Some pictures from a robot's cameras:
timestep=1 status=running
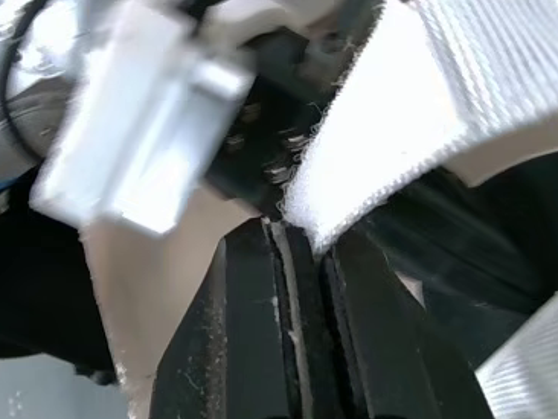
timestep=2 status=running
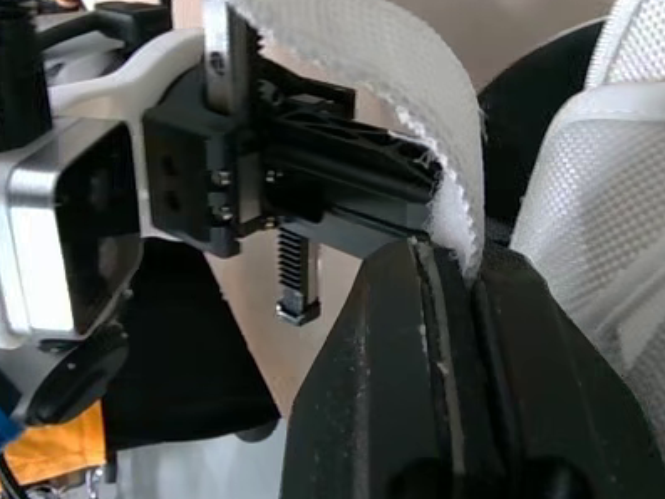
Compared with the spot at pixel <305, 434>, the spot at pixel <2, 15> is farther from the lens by 7 cm.
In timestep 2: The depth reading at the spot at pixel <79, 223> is 14 cm.
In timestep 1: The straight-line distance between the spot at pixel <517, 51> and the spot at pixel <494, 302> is 10 cm.
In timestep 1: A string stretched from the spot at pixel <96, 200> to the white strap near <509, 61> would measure 8 cm.
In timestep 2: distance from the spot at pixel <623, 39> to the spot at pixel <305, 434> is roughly 9 cm
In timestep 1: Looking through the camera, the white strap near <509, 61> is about 7 cm away.
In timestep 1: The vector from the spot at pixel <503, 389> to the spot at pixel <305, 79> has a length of 9 cm.
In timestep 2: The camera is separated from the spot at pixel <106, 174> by 16 cm.
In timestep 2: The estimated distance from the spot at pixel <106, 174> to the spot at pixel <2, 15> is 4 cm.
